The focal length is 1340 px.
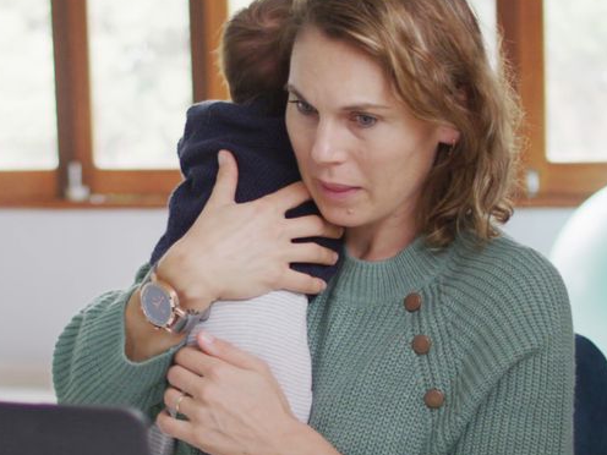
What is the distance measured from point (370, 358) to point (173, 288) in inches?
9.9

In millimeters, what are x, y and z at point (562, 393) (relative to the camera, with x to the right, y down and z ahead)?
(284, 183, 1496)

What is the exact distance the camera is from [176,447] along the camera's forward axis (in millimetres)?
1669

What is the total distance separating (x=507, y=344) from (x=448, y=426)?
12 centimetres

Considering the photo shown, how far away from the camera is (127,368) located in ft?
5.30

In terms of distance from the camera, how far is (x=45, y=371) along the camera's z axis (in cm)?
563

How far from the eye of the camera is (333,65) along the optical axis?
4.95 ft

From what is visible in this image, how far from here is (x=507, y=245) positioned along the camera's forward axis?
1.60 m

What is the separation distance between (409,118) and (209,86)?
13.1 ft

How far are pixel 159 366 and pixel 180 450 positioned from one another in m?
0.13

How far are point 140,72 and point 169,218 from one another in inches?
152

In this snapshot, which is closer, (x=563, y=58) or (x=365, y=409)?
(x=365, y=409)

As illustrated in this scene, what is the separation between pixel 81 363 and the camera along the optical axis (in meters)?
1.66

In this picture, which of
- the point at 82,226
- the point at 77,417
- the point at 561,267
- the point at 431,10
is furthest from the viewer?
the point at 82,226

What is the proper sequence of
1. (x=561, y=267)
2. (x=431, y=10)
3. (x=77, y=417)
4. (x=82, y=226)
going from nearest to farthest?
(x=77, y=417)
(x=431, y=10)
(x=561, y=267)
(x=82, y=226)

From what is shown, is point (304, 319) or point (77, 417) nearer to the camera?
point (77, 417)

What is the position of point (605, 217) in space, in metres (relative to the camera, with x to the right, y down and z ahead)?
(0.94, -0.03, 4.27)

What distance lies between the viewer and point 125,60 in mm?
5586

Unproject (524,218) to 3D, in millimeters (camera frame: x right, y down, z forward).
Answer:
(822, -34, 5078)

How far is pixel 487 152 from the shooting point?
1.58m

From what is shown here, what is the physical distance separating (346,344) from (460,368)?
0.50 ft

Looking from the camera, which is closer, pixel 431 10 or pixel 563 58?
pixel 431 10

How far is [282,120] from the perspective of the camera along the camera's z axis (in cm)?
174
